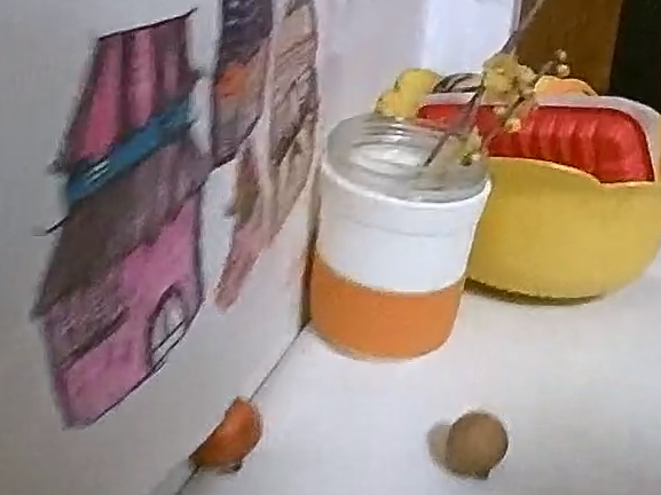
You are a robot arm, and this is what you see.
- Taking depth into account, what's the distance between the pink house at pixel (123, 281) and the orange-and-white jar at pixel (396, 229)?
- ~0.179 m.
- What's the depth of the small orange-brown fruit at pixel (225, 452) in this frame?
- ~0.329 m.
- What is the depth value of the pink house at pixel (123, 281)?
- ~0.236 m.
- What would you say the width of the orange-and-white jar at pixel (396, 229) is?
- ~0.075 m.
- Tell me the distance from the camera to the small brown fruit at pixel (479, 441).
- ~0.348 m.
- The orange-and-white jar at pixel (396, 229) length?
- ~0.120 m.
